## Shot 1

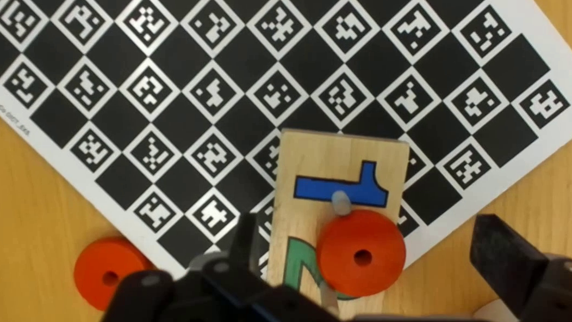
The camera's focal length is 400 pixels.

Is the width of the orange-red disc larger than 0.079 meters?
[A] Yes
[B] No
B
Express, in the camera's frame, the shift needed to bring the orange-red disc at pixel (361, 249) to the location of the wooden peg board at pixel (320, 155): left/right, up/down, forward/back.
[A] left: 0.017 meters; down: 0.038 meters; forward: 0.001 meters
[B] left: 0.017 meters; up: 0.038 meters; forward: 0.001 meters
B
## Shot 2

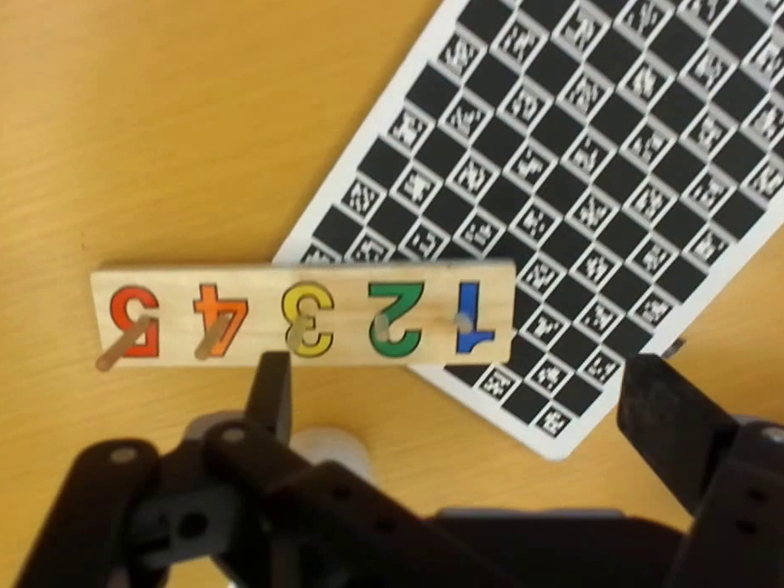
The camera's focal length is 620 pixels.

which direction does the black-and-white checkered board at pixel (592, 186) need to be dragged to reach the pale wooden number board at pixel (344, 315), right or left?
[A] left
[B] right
A
